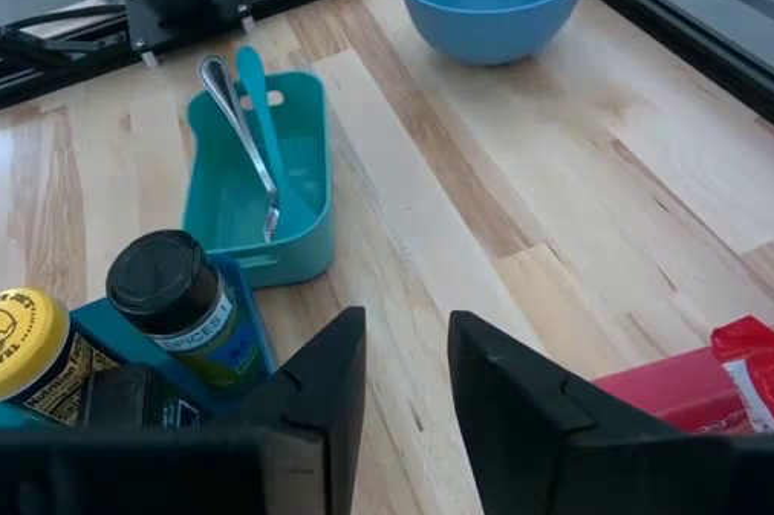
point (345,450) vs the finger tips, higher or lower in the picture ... Lower.
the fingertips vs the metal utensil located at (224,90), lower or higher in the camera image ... Lower.
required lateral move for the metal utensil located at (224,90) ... Left.
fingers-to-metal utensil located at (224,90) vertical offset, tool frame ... Up by 1.3 inches.
